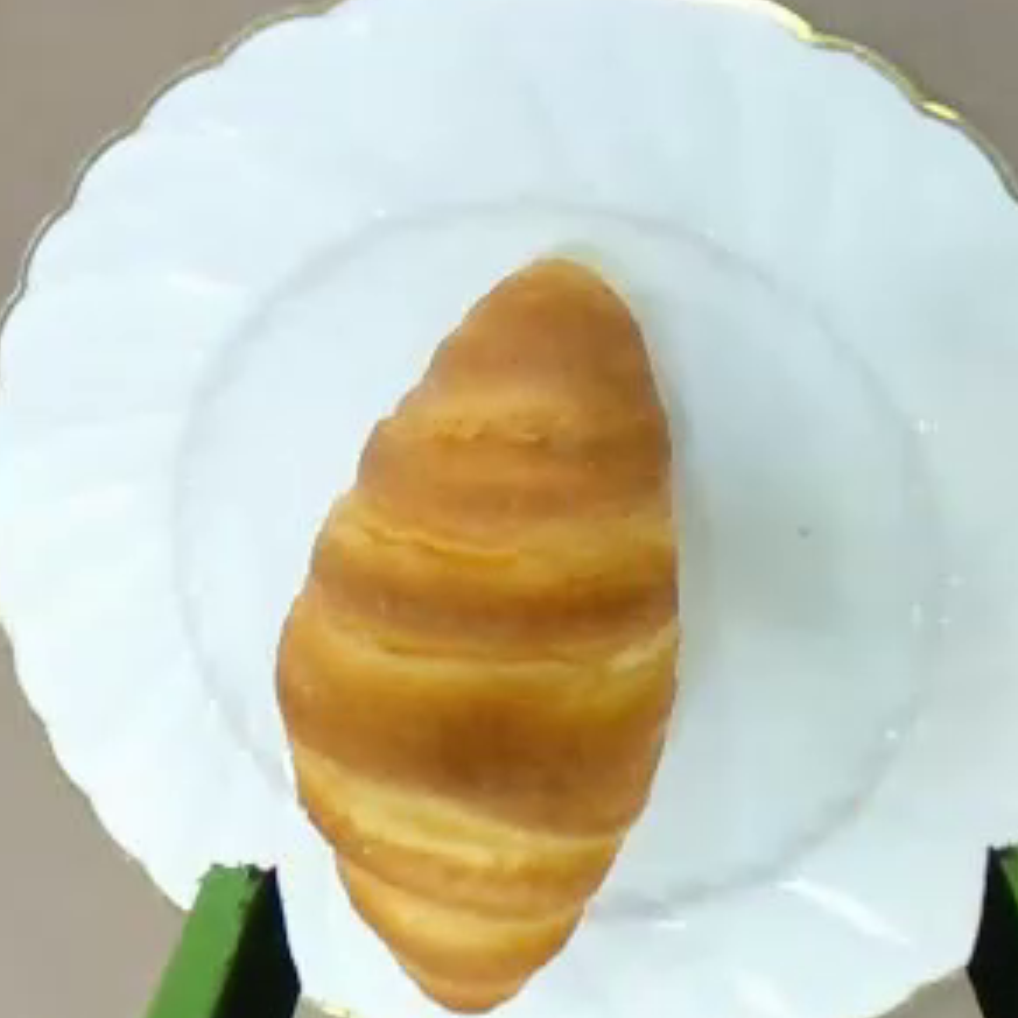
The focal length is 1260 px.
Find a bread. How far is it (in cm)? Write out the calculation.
Position in the image: (488, 620)
Opposite edges: (311, 561), (671, 696)
Size in the image = √((671 - 311)² + (696 - 561)²) = 384 px
Real size ≈ 6.4 cm
Distance from the camera = focal length · real size / size in the image = 1260 · 6.4 / 384 = 21.0 cm
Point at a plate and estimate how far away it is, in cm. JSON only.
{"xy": [925, 557], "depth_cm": 21.1}
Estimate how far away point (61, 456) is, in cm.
22.7
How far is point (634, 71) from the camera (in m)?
0.18
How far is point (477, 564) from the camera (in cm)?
19.2
